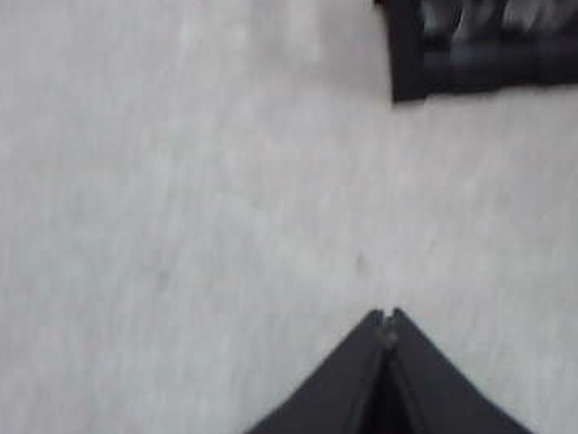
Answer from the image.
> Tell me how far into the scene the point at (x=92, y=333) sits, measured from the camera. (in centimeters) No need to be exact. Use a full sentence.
The point at (x=92, y=333) is at a depth of 26 centimeters.
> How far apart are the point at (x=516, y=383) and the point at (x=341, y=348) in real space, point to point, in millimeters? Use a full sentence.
Taking depth into account, the point at (x=516, y=383) and the point at (x=341, y=348) are 133 millimeters apart.
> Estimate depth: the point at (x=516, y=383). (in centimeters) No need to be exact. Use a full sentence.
The point at (x=516, y=383) is at a depth of 23 centimeters.
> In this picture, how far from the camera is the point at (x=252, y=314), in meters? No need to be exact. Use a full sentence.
The distance from the camera to the point at (x=252, y=314) is 0.26 meters.
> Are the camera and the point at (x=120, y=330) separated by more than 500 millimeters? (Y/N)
N
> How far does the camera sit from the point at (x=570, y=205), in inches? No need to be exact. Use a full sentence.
The point at (x=570, y=205) has a depth from the camera of 11 inches.
